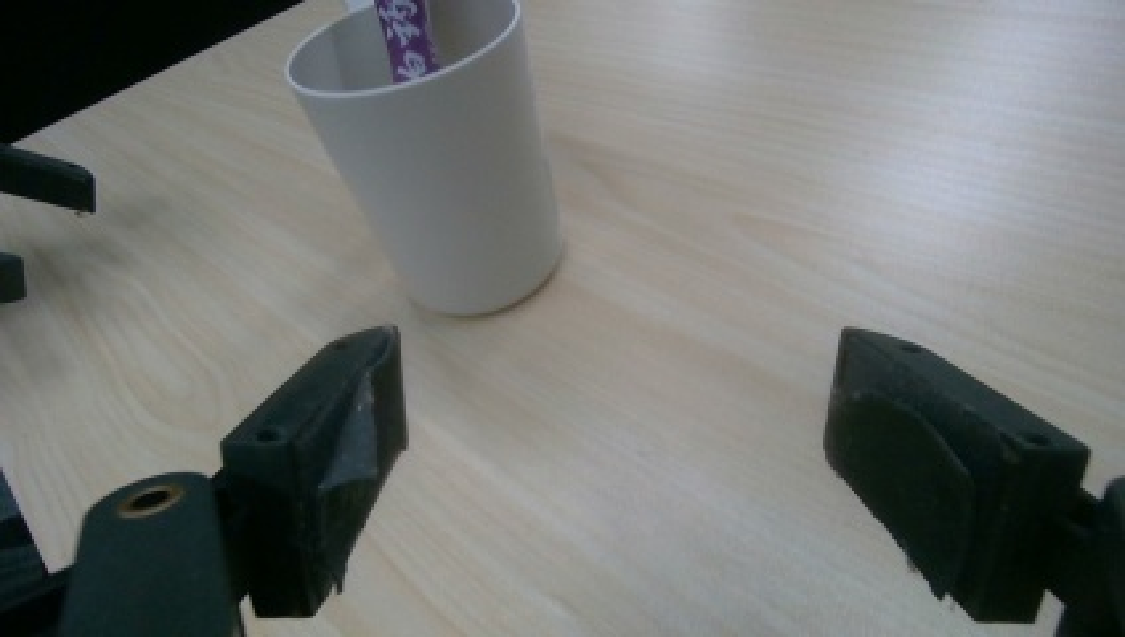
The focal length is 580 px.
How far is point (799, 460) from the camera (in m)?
0.169
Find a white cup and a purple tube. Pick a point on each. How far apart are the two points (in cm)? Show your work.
White cup: at (431, 139), depth ~ 16.9 cm
Purple tube: at (420, 49), depth ~ 17.8 cm
Offset in the image plane ~ 3.1 cm
Depth offset = 17.8 - 16.9 = 0.9 cm
Total distance = sqrt(offset in the image plane**2 + depth offset**2) = sqrt(3.1**2 + 0.9**2) = 3.2 cm
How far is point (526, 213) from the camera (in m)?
0.206
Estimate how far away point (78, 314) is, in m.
0.284
